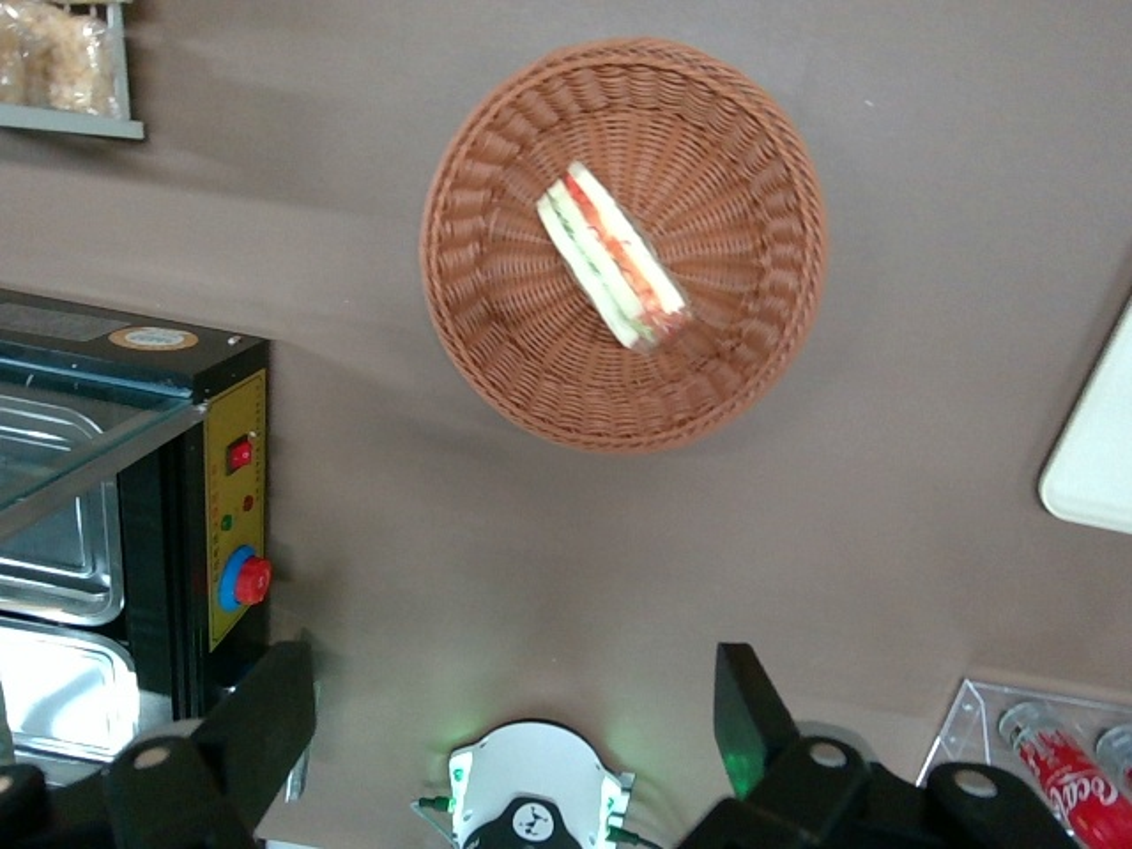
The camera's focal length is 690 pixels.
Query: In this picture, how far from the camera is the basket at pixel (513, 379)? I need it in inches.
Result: 21.9
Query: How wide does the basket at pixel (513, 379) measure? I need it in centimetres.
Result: 29.0
